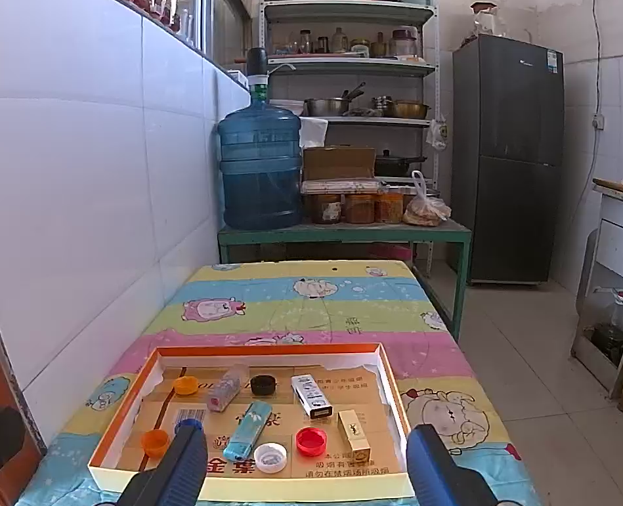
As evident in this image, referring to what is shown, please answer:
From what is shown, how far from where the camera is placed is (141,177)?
679mm

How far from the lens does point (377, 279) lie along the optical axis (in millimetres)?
843

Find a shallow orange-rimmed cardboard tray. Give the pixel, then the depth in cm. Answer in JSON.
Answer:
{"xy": [248, 486], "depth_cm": 28.8}

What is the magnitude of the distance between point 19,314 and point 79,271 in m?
0.13

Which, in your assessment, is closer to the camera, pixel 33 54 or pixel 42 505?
pixel 42 505

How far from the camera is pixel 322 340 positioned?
58.5cm

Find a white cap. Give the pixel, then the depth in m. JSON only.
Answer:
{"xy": [270, 457], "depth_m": 0.347}

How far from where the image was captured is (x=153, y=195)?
0.73 m

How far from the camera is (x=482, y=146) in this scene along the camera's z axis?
2.02 m

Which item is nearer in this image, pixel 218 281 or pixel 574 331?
pixel 218 281

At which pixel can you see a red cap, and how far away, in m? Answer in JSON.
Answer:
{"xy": [312, 442], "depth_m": 0.367}

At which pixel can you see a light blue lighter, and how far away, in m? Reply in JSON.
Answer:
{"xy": [245, 430], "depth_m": 0.371}

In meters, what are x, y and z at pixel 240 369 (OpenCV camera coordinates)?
(-0.088, 0.141, 0.474)

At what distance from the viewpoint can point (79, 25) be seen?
1.396ft

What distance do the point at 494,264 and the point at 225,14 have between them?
6.739ft

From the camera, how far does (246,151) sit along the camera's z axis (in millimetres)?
1239

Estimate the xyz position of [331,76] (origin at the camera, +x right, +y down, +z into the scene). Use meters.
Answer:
(0.126, -1.132, 2.389)

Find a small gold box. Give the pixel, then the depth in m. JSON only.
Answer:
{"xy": [354, 430], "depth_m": 0.363}

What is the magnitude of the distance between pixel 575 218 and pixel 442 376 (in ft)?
7.20

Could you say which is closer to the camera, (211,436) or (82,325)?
(211,436)

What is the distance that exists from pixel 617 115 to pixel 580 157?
40.9 cm

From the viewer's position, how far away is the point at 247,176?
127.5 cm
